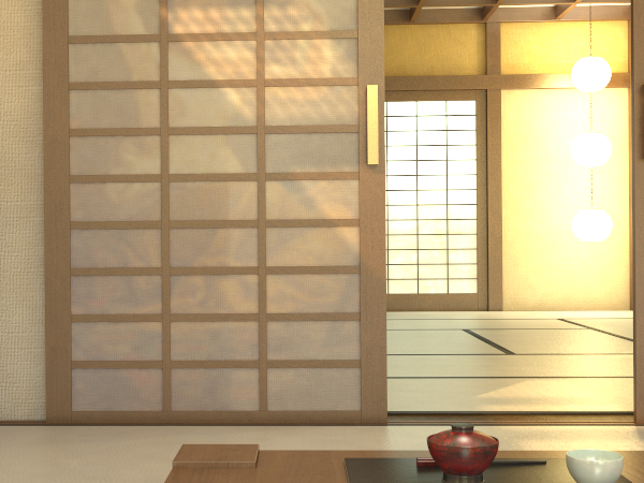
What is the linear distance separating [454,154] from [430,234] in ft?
2.78

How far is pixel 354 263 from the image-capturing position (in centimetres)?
367

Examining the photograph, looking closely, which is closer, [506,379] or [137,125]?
[137,125]

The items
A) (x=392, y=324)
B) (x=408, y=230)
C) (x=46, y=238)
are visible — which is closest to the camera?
(x=46, y=238)

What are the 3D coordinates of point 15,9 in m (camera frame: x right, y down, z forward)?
(-1.23, -0.93, 3.74)

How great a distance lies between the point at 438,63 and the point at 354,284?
644cm

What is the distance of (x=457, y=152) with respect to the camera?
383 inches

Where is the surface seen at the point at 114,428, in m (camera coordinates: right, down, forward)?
(-0.78, 0.70, 3.52)

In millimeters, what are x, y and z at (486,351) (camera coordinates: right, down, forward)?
(1032, 692, 6069)

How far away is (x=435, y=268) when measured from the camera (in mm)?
9719

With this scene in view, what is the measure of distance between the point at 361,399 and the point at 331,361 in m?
0.19

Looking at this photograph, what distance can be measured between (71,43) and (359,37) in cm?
111

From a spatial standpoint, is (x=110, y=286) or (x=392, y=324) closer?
(x=110, y=286)

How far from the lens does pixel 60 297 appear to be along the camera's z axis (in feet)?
11.9

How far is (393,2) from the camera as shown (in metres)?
8.98

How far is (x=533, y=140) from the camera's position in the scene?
974cm

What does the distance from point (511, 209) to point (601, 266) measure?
41.8 inches

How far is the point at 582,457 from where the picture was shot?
53.0 inches

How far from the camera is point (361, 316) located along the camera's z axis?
366 centimetres

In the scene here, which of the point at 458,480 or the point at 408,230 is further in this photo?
the point at 408,230

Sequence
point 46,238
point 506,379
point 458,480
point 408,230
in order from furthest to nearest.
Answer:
point 408,230, point 506,379, point 46,238, point 458,480

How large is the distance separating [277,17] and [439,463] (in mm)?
2624

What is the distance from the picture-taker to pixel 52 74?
11.9 ft
